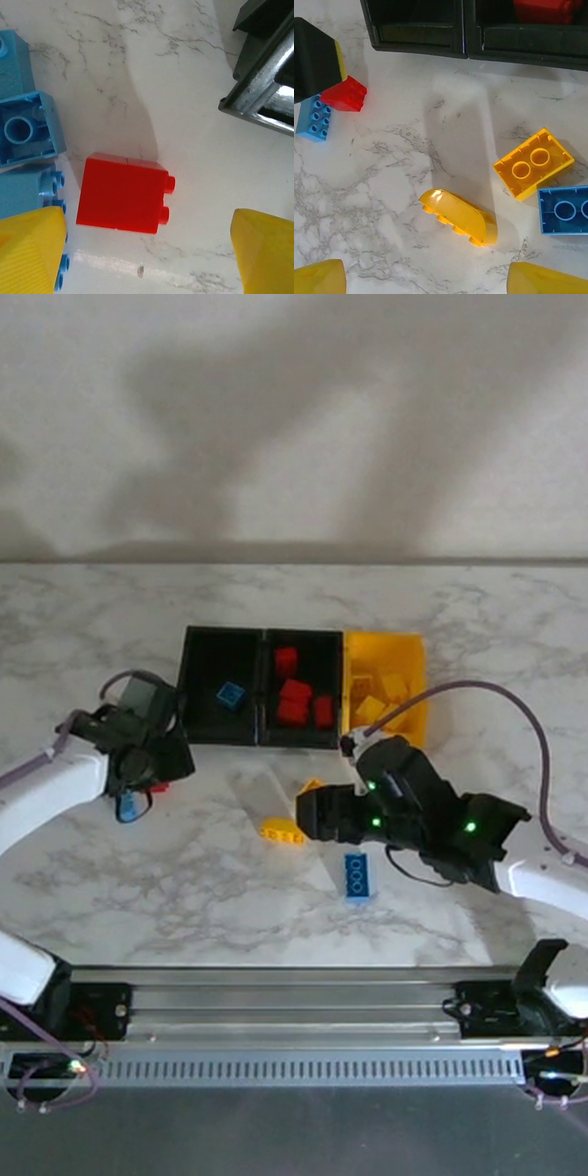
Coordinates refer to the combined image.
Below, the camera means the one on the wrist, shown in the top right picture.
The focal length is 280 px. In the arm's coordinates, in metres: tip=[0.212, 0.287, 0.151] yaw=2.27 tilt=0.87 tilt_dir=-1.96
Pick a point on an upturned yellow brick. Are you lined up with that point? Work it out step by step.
Upturned yellow brick: at (533, 164)
Where the gripper would land if lowered vertically: (516, 266)
Error right in the picture ≈ 0.024 m
Error up in the picture ≈ 0.072 m
Picture right, in the arm's axes = (cos(yaw), sin(yaw)) = (cos(2.27), sin(2.27)) = (-0.644, 0.765)
Picture up, in the arm's axes = (-sin(yaw), cos(yaw)) = (-0.765, -0.644)
Move = error right × picture right + error up × picture up = 0.024 × (-0.644, 0.765) + 0.072 × (-0.765, -0.644) = (-0.071, -0.028) m
New position = tip + move = (0.212, 0.287) + (-0.071, -0.028) = (0.141, 0.259) m
Distance to move = √((-0.071)² + (-0.028)²) = 0.076 m
Lined up (within 0.02 m)? 0.076 ≥ 0.02, so no
